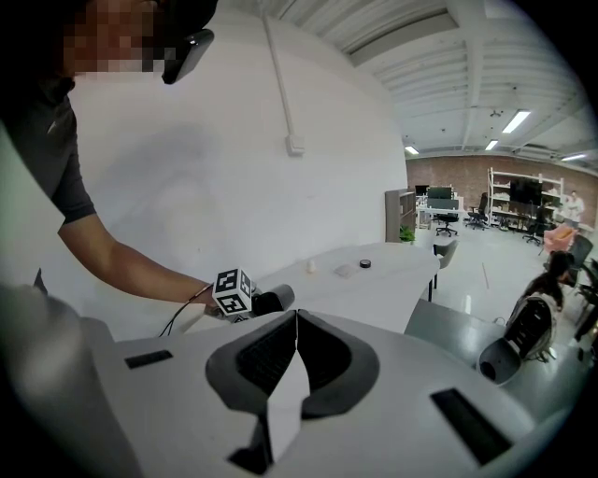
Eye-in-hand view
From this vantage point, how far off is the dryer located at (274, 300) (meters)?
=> 0.337 m
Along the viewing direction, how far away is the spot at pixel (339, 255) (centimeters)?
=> 72.0 cm
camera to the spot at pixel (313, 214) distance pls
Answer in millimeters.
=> 718 mm
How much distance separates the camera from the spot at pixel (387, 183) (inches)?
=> 46.7 in
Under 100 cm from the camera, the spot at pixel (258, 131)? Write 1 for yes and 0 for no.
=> 1
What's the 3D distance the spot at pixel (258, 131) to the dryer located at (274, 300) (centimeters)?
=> 62.1 cm
